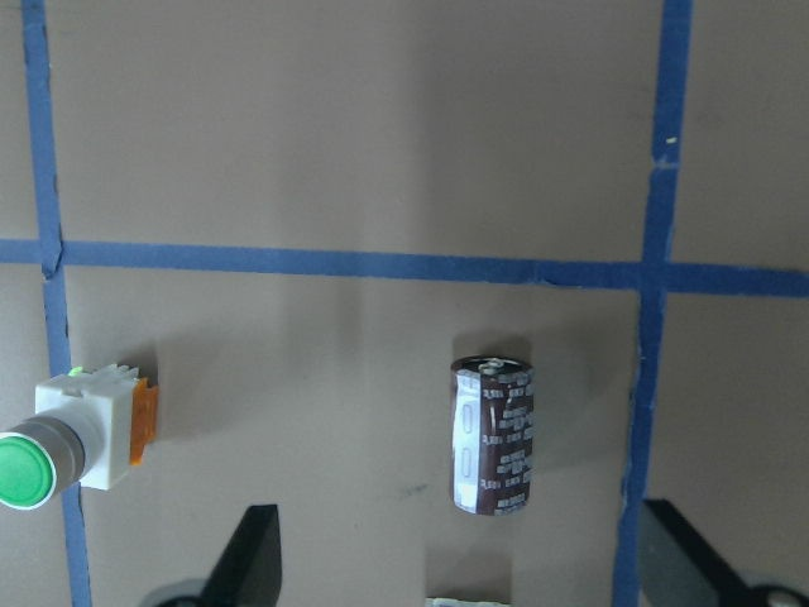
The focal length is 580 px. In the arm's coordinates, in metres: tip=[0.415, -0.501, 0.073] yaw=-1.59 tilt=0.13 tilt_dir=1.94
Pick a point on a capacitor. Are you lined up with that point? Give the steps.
Capacitor: pixel (493, 386)
Spot straight below the gripper: (459, 451)
Gap right in the picture ≈ 0.012 m
Gap up in the picture ≈ 0.024 m
Picture right, in the arm's axes = (cos(yaw), sin(yaw)) = (cos(-1.59), sin(-1.59)) = (-0.019, -1.000)
Picture up, in the arm's axes = (-sin(yaw), cos(yaw)) = (1.000, -0.019)
Move = gap right × picture right + gap up × picture up = 0.012 × (-0.019, -1.000) + 0.024 × (1.000, -0.019) = (0.024, -0.012) m
Target = tip + move = (0.415, -0.501) + (0.024, -0.012) = (0.439, -0.513) m
Length of the move = √(0.024² + (-0.012)²) = 0.027 m
Lined up (within 0.02 m)? 0.027 ≥ 0.02, so no
